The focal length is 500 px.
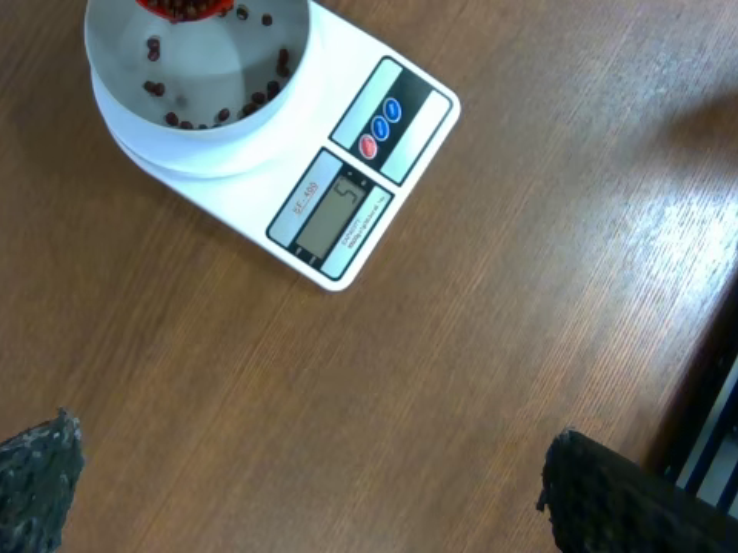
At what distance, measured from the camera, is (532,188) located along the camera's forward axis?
0.345 meters

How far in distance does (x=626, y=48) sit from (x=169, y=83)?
0.309m

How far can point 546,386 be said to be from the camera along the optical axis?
332 mm

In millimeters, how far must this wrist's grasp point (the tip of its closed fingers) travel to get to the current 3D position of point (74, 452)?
46

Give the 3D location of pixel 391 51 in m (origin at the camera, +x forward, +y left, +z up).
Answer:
(0.326, -0.014, 0.146)

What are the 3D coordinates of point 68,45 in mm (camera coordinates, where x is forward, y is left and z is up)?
(333, 213, 165)

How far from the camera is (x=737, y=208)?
355mm

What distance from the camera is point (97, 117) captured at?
32.9 cm

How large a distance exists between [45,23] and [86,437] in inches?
11.45

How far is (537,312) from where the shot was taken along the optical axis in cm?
33.6

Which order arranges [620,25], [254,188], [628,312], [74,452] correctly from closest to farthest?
[74,452] → [254,188] → [628,312] → [620,25]

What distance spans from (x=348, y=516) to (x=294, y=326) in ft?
0.408

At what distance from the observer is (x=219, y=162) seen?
29.2 cm

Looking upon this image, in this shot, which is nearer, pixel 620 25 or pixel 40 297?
pixel 40 297

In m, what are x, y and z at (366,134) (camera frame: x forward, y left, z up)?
(0.320, 0.002, 0.091)

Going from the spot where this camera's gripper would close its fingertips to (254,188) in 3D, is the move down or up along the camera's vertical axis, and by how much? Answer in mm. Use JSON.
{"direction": "up", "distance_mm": 89}

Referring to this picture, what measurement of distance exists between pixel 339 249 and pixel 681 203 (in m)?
0.232

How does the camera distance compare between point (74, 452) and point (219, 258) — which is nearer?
point (74, 452)

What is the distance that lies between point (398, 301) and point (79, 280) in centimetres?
21.3

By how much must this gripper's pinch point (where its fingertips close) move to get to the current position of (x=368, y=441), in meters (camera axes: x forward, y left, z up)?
(0.224, -0.009, -0.071)

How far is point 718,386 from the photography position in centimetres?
32.4

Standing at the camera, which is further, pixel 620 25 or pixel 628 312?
pixel 620 25

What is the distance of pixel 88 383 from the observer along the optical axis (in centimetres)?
30.8

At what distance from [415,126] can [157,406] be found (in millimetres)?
246

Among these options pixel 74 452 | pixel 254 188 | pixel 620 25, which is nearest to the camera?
pixel 74 452

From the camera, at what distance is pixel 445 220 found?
338 mm

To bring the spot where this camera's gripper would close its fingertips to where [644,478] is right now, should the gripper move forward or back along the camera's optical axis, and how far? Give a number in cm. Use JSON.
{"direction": "back", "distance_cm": 1.7}
